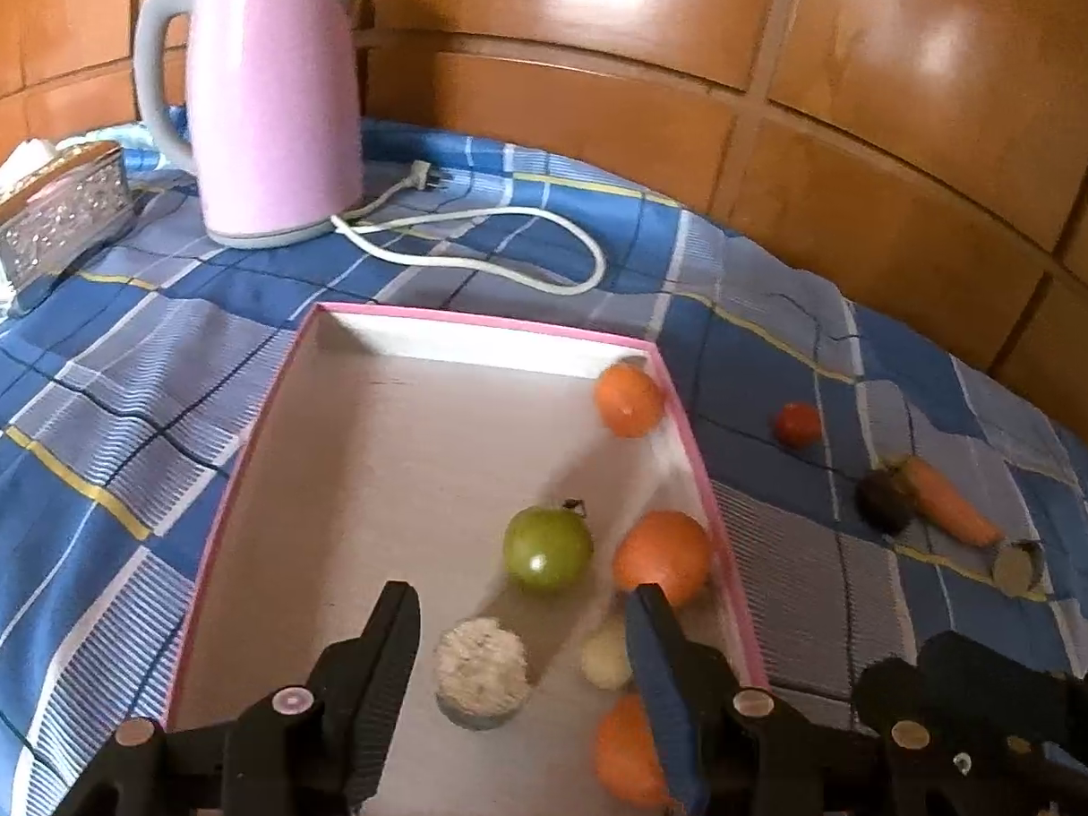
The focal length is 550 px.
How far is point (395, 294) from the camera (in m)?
0.341
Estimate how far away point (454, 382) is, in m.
0.282
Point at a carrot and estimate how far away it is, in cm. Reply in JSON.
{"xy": [935, 495], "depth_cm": 26.9}
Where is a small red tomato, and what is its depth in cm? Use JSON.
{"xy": [795, 426], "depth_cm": 29.6}
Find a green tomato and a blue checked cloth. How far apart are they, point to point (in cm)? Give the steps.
Green tomato: at (547, 539), depth ≈ 19.3 cm
Blue checked cloth: at (74, 519), depth ≈ 18.8 cm
Offset in the image plane ≈ 21.2 cm
Depth offset = 19.3 − 18.8 = 0.5 cm
Distance = √(offset in the image plane² + depth offset²) = √(21.2² + 0.5²) = 21.2 cm
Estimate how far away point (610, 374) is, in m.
0.268
